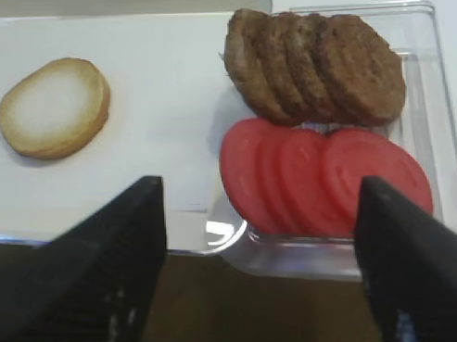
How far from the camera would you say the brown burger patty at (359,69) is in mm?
330

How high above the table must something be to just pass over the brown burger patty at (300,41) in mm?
76

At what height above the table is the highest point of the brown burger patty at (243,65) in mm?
88

